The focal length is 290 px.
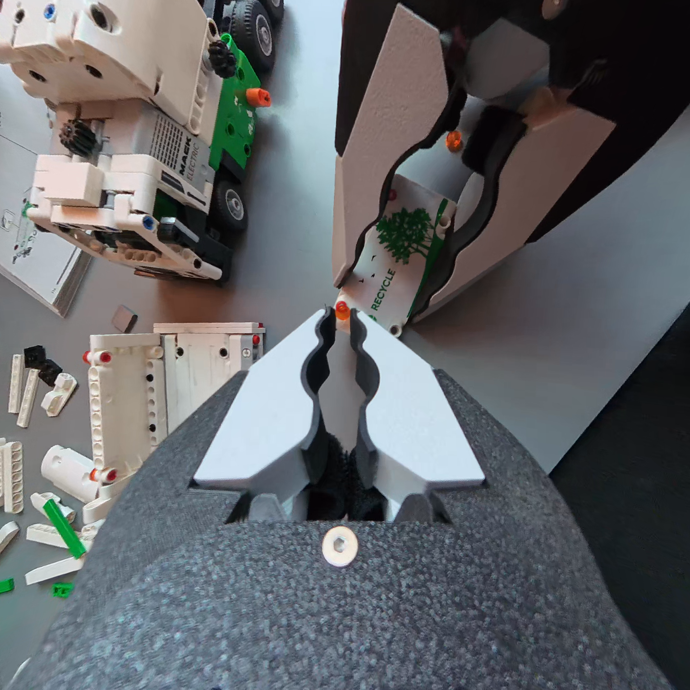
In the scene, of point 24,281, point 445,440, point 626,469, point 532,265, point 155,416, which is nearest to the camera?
point 445,440

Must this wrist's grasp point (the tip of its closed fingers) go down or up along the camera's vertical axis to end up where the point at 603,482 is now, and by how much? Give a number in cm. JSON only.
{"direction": "down", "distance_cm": 7.5}

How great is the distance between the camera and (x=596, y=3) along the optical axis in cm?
7.0

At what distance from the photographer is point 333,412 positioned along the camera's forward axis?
17.5 centimetres

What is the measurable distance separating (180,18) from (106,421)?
19.4 cm

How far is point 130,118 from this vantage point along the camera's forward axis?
0.416ft

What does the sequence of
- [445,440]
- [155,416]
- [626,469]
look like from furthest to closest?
[155,416] → [626,469] → [445,440]

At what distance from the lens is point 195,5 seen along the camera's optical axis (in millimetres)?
133

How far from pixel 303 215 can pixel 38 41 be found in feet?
0.40

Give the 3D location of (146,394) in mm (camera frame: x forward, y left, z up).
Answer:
(182, 125, -31)

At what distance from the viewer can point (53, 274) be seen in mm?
226

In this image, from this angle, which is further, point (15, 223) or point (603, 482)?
point (15, 223)

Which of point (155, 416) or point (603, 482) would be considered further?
point (155, 416)

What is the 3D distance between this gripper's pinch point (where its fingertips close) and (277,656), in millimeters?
127

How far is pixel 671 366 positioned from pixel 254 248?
22.7 centimetres

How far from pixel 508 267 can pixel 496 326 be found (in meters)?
0.03

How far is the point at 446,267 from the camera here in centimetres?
13.2

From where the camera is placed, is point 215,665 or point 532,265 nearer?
point 215,665

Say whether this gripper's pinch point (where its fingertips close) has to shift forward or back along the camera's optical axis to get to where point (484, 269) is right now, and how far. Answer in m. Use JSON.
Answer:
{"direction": "back", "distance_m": 0.028}

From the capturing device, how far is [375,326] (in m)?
0.12

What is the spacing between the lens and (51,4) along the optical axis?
10.7cm

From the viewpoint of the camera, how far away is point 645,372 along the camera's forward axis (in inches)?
5.33

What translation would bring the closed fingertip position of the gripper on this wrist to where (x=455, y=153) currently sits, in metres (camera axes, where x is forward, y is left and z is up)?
(0.012, -0.063, 0.095)

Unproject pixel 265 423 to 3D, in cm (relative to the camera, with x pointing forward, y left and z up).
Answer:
(7.7, 2.1, -2.1)

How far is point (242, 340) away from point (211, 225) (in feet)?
0.25

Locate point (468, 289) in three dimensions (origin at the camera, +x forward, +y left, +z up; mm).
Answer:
(160, -68, 31)

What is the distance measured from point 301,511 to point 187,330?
133 millimetres
